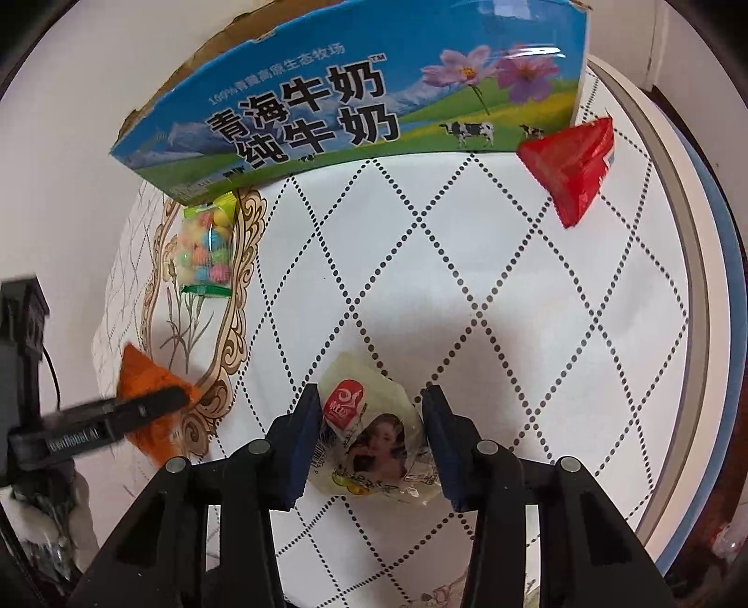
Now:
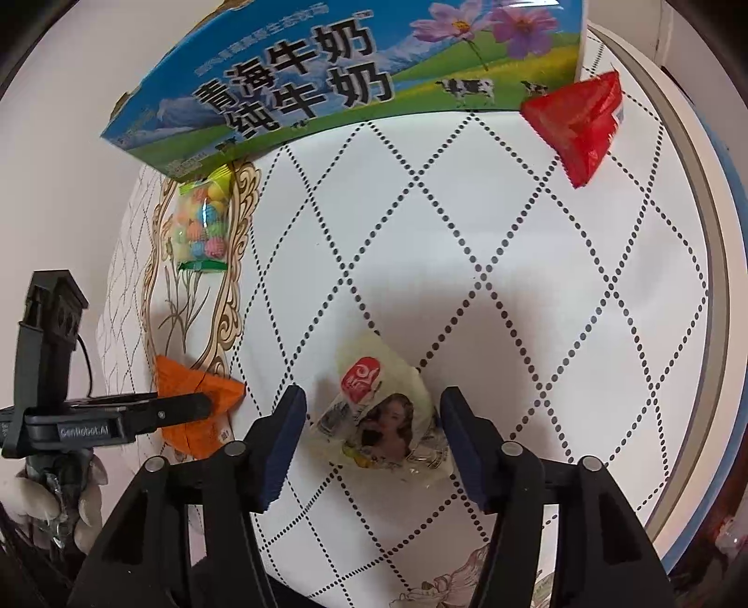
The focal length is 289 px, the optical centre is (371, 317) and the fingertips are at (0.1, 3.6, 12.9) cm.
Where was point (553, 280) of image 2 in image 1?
[543, 318]
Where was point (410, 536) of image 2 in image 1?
[410, 551]
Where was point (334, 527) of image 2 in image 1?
[336, 544]
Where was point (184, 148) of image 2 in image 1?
[192, 172]
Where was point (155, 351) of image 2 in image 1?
[157, 369]
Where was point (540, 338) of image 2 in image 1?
[530, 369]
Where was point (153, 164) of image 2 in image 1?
[157, 184]
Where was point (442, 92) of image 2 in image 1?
[446, 134]
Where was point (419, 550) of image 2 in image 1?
[419, 563]
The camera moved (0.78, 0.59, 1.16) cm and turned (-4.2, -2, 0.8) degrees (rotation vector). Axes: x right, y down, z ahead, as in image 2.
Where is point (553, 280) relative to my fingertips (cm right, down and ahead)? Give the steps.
In image 1: (543, 318)
Lens distortion: too large to triangulate
Depth ≈ 11.0 cm
Right of the camera ≈ 8.2 cm
Down from the camera ≈ -1.6 cm
Offset = (right, down, depth) - fingertips = (8.2, -1.6, 11.0) - (0.1, 3.6, 12.9) = (8.1, -5.2, -1.9) cm
Between the fingers? no
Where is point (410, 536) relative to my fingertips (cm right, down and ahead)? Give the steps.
In image 1: (410, 551)
Lens distortion: too large to triangulate
Depth ≈ 12.5 cm
Right of the camera ≈ 2.1 cm
Down from the camera ≈ 12.2 cm
Offset = (right, down, depth) - fingertips = (2.1, 12.2, 12.5) - (0.1, 3.6, 12.9) = (2.0, 8.6, -0.4) cm
Between the fingers? no
